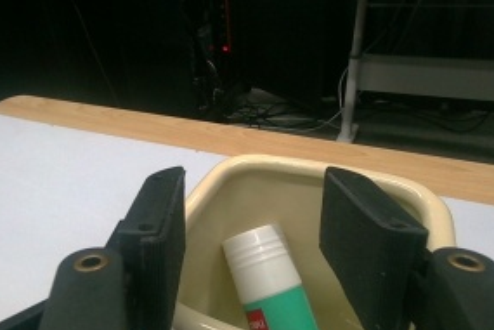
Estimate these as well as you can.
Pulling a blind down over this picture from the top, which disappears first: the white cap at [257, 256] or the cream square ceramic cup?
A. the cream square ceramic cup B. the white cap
A

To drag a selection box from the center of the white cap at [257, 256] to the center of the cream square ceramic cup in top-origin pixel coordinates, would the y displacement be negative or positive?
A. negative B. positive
A

